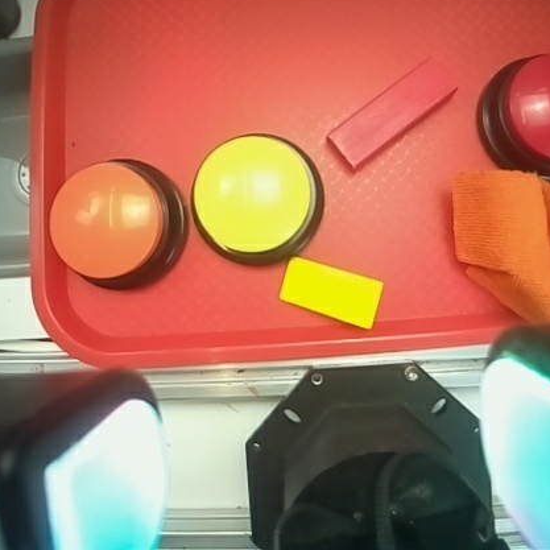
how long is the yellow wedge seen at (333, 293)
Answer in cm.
Approximately 6.7 cm.

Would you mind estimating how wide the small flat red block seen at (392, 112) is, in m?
Approximately 0.031 m.

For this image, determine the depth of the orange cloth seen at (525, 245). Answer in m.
Approximately 0.254 m.

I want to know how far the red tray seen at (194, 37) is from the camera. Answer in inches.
Approximately 12.4 in.

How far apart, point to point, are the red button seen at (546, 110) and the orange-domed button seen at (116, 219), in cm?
Approximately 27.9 cm.

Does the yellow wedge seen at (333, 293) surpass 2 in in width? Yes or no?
No.

